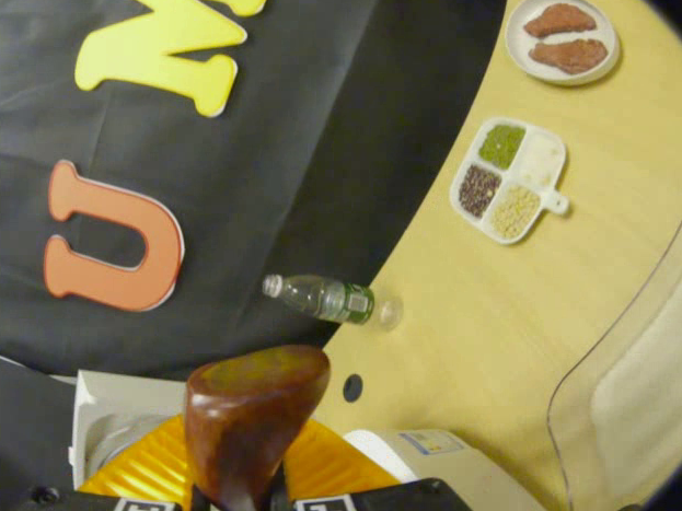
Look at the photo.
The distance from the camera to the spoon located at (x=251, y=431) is 7 centimeters.
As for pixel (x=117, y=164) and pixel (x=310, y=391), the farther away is pixel (x=117, y=164).
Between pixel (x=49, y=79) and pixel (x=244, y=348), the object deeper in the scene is pixel (x=244, y=348).
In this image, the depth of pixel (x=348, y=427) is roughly 57 centimeters.
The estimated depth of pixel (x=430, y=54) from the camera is 52 centimeters.
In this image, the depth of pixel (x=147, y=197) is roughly 53 centimeters.
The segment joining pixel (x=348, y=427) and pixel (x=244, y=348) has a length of 27 centimeters.
